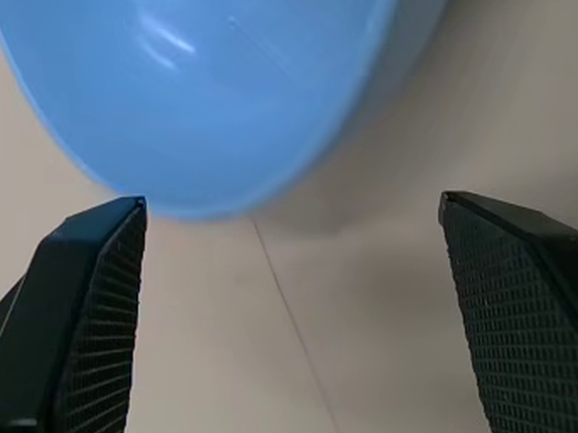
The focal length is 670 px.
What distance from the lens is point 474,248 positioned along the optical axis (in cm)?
9.6

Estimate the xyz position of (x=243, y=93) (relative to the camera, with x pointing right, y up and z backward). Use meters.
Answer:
(-0.012, 0.033, -0.175)

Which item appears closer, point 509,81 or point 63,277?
point 63,277

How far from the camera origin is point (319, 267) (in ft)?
0.667

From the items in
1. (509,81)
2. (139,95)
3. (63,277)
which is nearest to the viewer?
(63,277)

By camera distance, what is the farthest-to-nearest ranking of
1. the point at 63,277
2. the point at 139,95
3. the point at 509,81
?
the point at 139,95
the point at 509,81
the point at 63,277

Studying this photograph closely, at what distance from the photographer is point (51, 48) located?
0.181m

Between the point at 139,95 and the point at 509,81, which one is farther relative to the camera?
the point at 139,95

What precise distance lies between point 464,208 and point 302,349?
0.137 m

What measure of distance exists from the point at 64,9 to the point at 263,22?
60 millimetres

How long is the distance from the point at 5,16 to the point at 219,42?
61 millimetres

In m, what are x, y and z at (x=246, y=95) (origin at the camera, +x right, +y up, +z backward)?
(-0.011, 0.032, -0.174)

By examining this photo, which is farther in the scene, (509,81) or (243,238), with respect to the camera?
(243,238)

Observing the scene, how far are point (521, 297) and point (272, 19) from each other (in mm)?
112

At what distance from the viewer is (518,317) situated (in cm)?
8.1

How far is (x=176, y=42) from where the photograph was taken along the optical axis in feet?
0.609

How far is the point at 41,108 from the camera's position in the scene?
177 millimetres

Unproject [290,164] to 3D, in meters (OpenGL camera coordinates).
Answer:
(0.000, 0.009, -0.118)

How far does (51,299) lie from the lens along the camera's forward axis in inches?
2.68

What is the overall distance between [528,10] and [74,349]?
106 millimetres

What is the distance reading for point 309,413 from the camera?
0.775ft

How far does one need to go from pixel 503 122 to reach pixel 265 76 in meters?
0.062

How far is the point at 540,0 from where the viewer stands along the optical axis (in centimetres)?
12.7
